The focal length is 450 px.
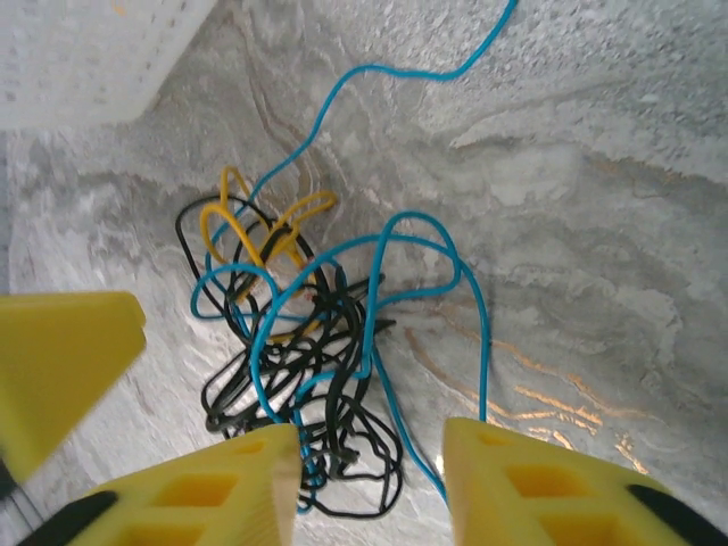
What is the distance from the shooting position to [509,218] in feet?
0.403

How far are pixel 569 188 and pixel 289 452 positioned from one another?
0.298 ft

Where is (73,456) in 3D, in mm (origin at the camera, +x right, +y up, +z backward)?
(-263, -165, -395)

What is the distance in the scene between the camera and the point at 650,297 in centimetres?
10.1

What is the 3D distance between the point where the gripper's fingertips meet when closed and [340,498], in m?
0.092

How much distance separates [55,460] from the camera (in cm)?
43.7

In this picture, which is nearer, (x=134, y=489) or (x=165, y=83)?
(x=134, y=489)

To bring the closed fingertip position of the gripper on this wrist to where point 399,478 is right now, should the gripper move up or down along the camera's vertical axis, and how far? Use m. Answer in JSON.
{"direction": "down", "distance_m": 0.033}

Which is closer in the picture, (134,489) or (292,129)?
(134,489)

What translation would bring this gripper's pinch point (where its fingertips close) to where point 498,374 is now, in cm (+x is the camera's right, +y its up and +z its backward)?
(3.7, 0.7, -3.3)

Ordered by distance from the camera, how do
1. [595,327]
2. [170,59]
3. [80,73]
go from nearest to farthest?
[595,327]
[80,73]
[170,59]

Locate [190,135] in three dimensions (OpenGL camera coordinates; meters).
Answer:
(-0.095, 0.075, -0.241)

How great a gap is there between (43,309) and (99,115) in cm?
19.5

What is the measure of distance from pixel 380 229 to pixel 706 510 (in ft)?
0.367

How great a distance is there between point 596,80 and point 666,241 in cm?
4.2

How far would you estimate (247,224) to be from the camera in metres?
0.205

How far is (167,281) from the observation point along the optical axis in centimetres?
26.2

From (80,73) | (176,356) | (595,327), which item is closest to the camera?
(595,327)

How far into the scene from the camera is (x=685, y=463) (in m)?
0.097

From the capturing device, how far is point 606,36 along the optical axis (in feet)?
0.346

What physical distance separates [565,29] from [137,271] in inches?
10.92

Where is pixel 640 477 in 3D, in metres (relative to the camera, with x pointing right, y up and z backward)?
(0.042, -0.031, -0.066)

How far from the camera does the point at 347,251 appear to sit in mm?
164

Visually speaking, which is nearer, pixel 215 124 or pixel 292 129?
pixel 292 129

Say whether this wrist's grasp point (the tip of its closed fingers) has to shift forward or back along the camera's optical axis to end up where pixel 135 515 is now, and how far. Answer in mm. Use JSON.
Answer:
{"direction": "back", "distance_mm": 34}

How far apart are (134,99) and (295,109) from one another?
12.0cm

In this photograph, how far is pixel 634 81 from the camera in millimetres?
102
